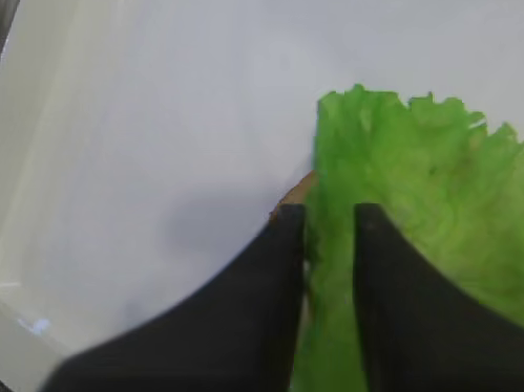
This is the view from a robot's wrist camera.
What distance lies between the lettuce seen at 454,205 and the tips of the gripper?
5.7 cm

